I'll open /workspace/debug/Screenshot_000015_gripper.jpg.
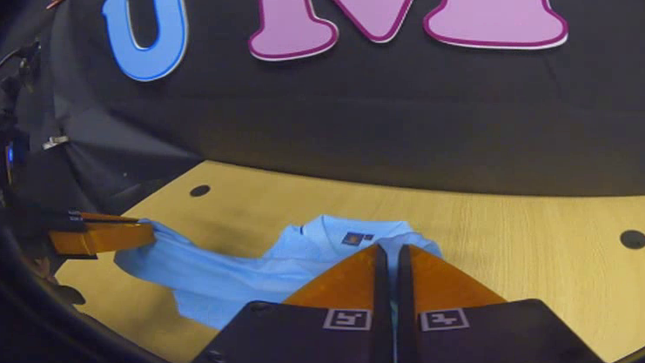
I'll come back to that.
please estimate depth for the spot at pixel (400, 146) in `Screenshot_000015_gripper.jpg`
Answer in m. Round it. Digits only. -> 0.38
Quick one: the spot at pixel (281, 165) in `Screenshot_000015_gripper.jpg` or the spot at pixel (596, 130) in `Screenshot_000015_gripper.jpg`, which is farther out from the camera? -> spot at pixel (281, 165) in `Screenshot_000015_gripper.jpg`
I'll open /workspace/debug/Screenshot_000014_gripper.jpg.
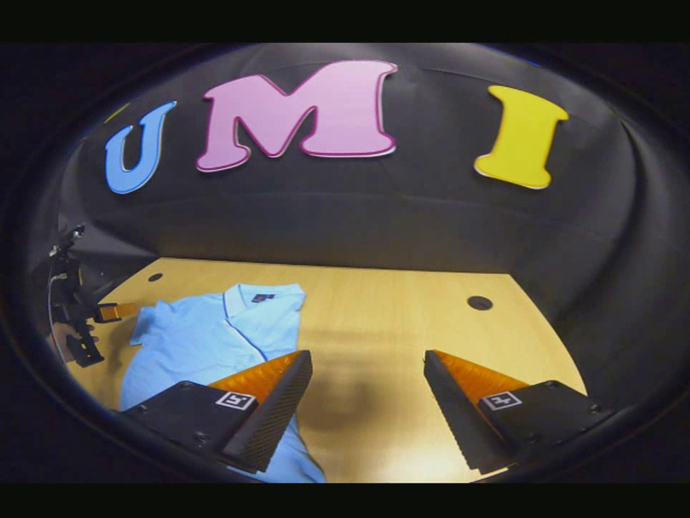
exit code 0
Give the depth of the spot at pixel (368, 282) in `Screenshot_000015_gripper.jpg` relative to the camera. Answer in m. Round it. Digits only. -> 0.11
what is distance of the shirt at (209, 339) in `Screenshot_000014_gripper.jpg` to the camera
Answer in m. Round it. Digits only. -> 0.30
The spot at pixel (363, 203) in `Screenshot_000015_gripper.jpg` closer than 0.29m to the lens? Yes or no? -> no
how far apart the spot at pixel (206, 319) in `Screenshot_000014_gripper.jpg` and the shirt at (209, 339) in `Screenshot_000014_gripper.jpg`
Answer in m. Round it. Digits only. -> 0.06
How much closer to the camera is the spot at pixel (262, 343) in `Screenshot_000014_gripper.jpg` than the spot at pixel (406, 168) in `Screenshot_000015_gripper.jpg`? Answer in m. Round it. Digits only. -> 0.10
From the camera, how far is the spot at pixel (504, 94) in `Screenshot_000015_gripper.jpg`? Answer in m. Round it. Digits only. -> 0.23
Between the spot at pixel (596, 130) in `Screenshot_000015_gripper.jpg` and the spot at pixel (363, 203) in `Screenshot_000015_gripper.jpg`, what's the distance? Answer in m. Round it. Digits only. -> 0.43
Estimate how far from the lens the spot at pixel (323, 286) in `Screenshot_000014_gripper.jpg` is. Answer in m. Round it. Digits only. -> 0.47
